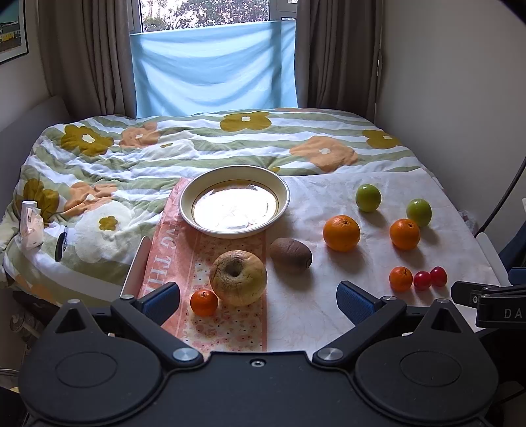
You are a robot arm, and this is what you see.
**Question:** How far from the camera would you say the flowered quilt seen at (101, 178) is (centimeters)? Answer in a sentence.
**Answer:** I'd estimate 91.5cm.

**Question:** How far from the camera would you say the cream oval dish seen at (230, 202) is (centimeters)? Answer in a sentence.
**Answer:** I'd estimate 46.5cm.

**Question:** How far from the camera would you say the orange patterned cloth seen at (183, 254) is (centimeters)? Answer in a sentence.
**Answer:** I'd estimate 38.7cm.

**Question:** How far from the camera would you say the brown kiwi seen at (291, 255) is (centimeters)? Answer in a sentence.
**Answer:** I'd estimate 34.1cm.

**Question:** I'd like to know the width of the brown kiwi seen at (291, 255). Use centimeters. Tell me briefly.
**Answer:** Somewhere near 4.6cm.

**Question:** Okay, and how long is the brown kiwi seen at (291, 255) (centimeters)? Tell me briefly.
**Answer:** Estimated 6.4cm.

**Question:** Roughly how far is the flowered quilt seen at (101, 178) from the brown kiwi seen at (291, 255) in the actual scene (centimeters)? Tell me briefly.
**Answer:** Somewhere around 97.5cm.

